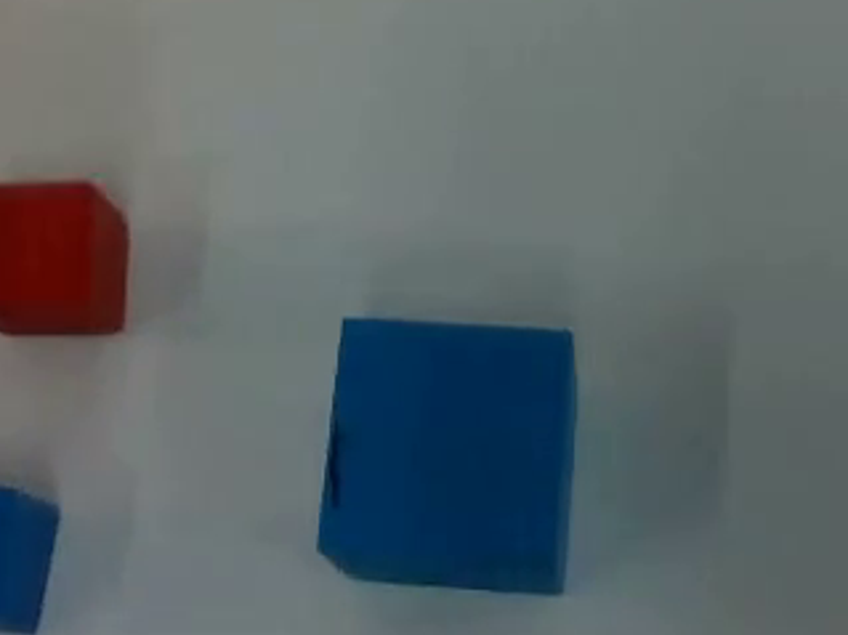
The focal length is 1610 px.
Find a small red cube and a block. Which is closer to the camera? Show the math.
Small red cube: pixel (43, 243), depth ≈ 36.9 cm
Block: pixel (453, 415), depth ≈ 33.0 cm
Compare the depths: 33.0 < 36.9
Answer: block
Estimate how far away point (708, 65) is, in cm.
41.0
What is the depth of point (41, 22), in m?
0.420
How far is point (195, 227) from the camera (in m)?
0.401
